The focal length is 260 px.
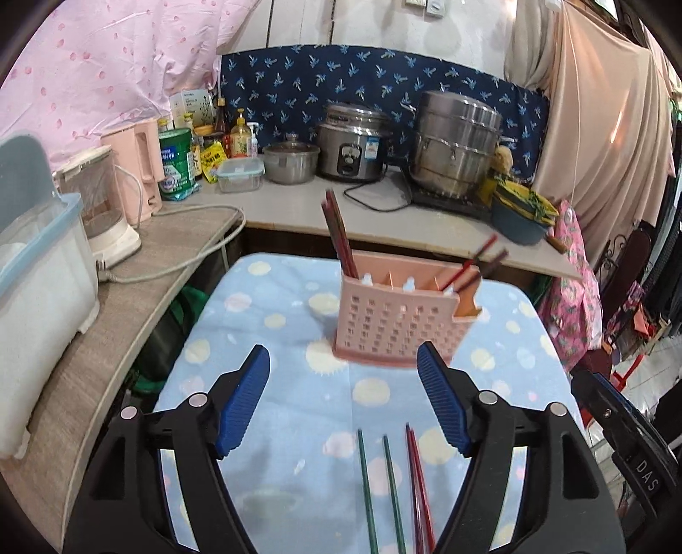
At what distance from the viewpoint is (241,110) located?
2.550 ft

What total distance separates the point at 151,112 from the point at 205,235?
1.842 ft

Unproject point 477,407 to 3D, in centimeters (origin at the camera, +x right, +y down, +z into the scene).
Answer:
(4.4, 4.2, 6.9)

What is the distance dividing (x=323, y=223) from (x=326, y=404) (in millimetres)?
417

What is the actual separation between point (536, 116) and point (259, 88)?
1199 millimetres

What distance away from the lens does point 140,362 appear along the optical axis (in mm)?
429

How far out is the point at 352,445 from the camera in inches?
10.50

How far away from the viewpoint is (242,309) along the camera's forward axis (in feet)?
1.38

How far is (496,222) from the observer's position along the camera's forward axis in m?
0.72

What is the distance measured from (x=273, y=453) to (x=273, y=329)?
196mm

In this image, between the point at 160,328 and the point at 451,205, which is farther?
the point at 451,205

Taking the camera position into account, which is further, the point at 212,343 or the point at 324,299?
the point at 324,299

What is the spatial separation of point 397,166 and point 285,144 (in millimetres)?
545

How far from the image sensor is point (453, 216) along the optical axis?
750mm

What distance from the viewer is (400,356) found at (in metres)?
0.35

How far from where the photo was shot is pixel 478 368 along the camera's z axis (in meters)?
0.36

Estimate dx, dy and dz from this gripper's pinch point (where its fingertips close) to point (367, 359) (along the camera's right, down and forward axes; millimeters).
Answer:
(37, 85, 232)

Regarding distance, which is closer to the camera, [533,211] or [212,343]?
[212,343]

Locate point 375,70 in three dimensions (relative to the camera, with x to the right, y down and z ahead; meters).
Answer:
(0.130, -0.798, 0.780)

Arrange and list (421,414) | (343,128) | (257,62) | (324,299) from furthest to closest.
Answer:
(257,62)
(343,128)
(324,299)
(421,414)

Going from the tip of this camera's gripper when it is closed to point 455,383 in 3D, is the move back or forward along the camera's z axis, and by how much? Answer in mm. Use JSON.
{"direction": "back", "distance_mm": 48}

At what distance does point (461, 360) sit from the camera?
1.232ft

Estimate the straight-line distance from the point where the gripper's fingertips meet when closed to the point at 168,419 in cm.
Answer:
8.9

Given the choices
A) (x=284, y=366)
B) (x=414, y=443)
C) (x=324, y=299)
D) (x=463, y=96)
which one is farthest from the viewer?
(x=463, y=96)

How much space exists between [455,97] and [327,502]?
2.925ft

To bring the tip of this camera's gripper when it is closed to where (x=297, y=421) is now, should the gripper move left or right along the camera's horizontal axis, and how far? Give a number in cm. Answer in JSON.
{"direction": "left", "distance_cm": 5.4}

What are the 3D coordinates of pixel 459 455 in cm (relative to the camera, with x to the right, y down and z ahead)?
(15.0, 22.9, 25.2)
